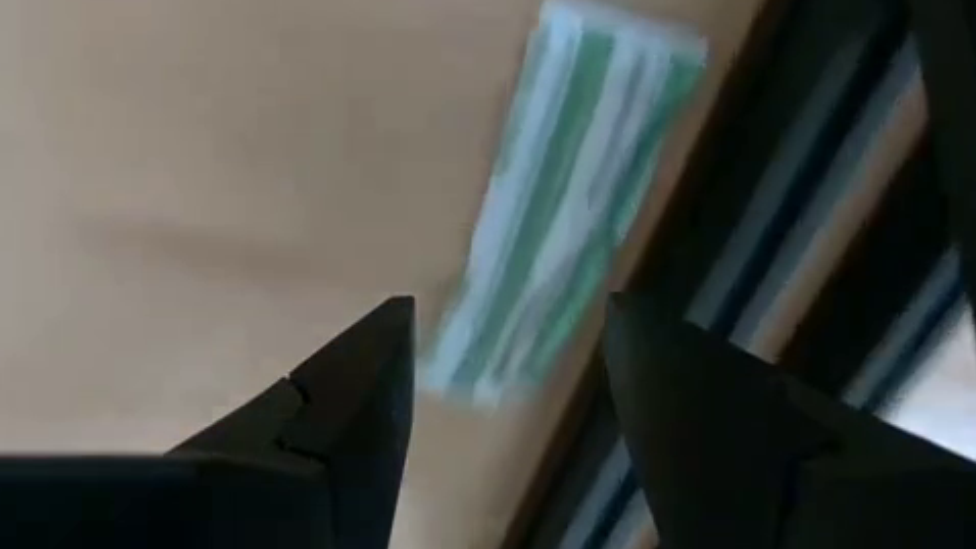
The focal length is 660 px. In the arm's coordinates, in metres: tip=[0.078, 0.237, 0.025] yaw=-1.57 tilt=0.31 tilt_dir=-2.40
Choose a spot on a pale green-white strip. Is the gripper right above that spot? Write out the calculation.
Pale green-white strip: at (574, 190)
Spot straight below the gripper: (471, 228)
Error right in the image: about 0.021 m
Error up in the image: about 0.006 m
Image right, in the arm's axes = (cos(yaw), sin(yaw)) = (cos(-1.57), sin(-1.57)) = (0.001, -1.000)
Image up, in the arm's axes = (-sin(yaw), cos(yaw)) = (1.000, 0.001)
Move = error right * image right + error up * image up = 0.021 * (0.001, -1.000) + 0.006 * (1.000, 0.001) = (0.006, -0.021) m
Goal = tip + move = (0.078, 0.237) + (0.006, -0.021) = (0.084, 0.216) m
Length of the move = sqrt(0.006^2 + (-0.021)^2) = 0.022 m
Lined up (within 0.02 m)? 0.022 >= 0.02, so no
